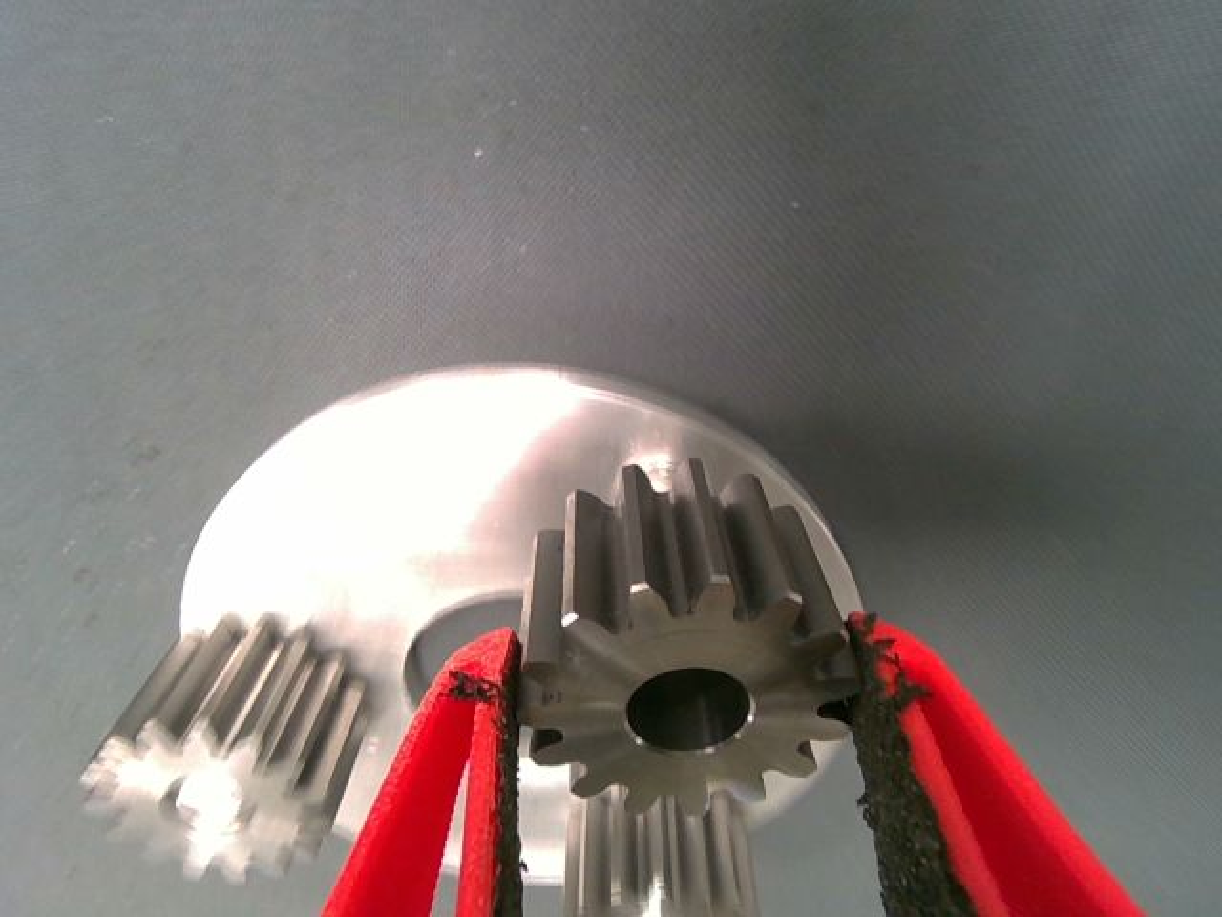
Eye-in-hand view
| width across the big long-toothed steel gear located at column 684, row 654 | 4 cm |
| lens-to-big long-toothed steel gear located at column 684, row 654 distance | 8 cm |
